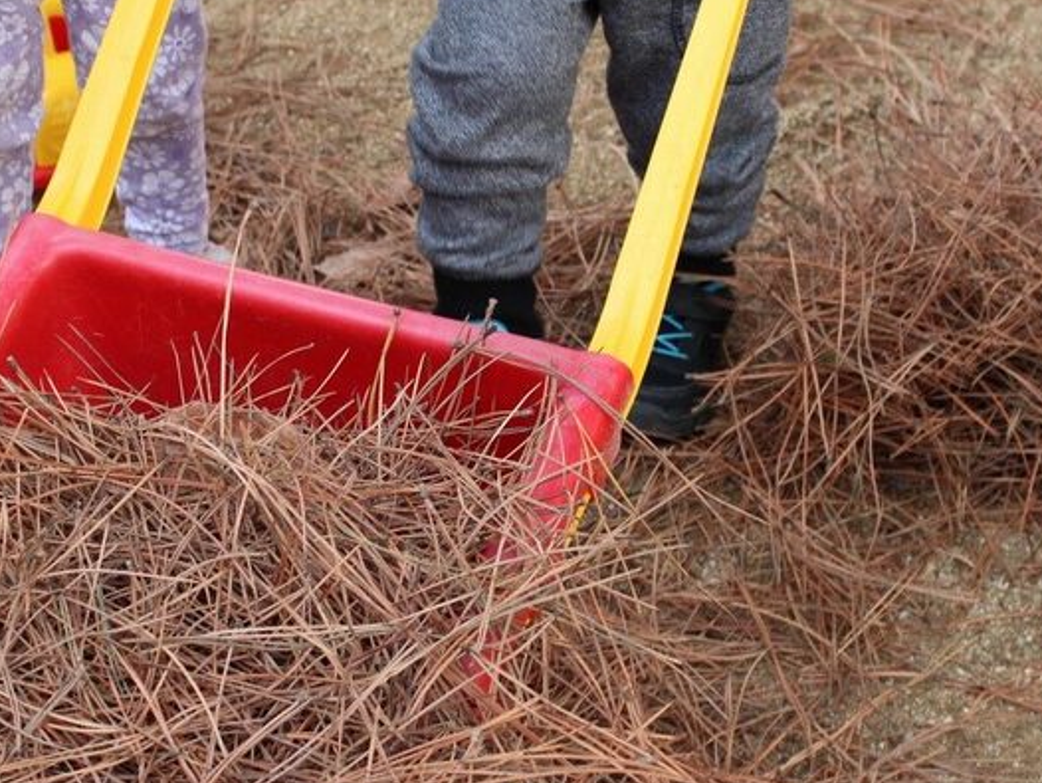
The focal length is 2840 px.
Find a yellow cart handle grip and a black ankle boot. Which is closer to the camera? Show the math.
Yellow cart handle grip: at (145, 10), depth: about 188.2 cm
Black ankle boot: at (686, 351), depth: about 225.4 cm
Compare the depths: 188.2 < 225.4
Closer: yellow cart handle grip
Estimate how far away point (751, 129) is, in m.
2.18
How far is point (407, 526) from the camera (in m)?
1.77
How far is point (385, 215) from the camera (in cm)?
251.4
